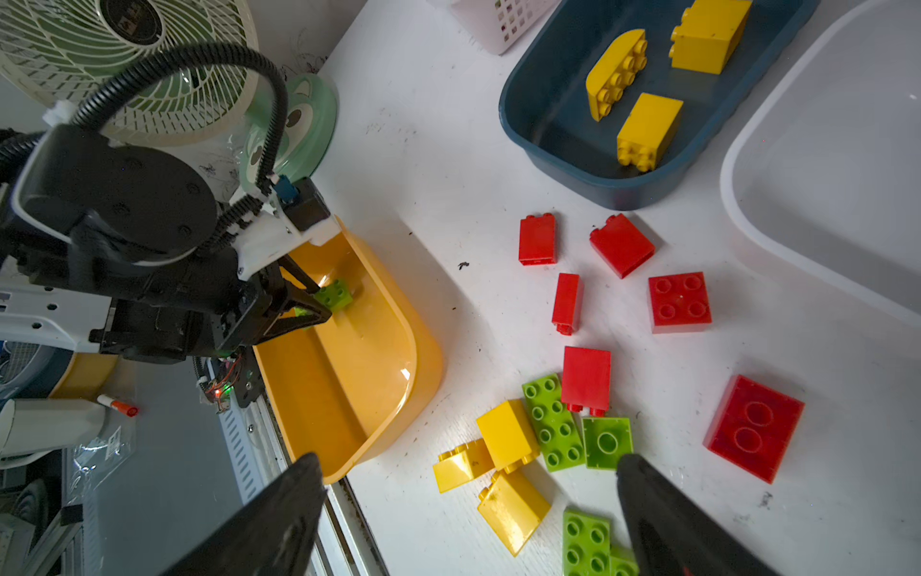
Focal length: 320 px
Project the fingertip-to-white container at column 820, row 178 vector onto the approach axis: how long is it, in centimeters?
17 cm
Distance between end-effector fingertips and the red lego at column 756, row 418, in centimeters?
21 cm
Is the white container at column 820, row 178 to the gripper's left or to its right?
right
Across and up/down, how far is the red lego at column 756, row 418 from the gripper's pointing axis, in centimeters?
right 18 cm / down 7 cm
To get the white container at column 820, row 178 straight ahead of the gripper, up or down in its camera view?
up
